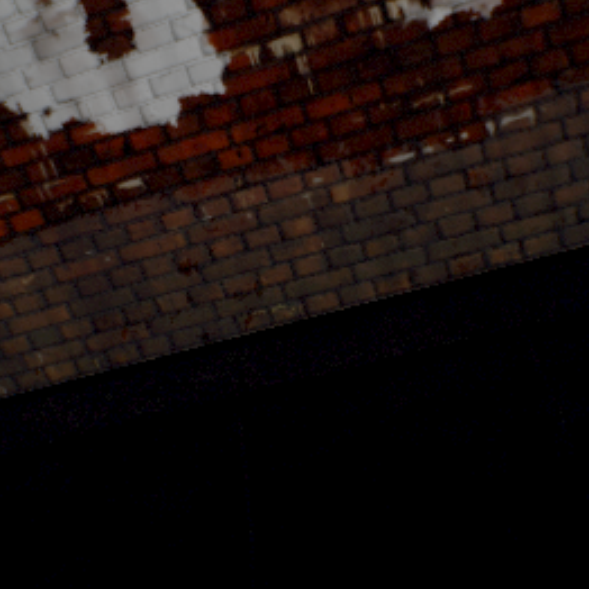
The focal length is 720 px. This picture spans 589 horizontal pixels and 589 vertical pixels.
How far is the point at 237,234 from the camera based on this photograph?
9.99 feet

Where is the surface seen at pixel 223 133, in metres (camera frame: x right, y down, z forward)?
(-0.29, -0.66, 2.85)

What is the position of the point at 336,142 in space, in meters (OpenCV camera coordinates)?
(0.16, -0.62, 2.87)

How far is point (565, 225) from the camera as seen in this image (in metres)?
3.05

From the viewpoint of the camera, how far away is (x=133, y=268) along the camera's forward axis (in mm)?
3108

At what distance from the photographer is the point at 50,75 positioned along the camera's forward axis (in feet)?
8.96

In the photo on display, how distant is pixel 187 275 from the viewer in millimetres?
3125

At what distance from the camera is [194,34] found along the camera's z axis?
2.67 metres

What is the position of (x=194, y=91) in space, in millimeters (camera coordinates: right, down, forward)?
(-401, -816, 2769)

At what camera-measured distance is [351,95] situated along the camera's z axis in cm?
279

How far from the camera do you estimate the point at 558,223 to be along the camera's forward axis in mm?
3044

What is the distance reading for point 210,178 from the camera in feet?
9.62

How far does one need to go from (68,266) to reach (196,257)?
1.87 feet
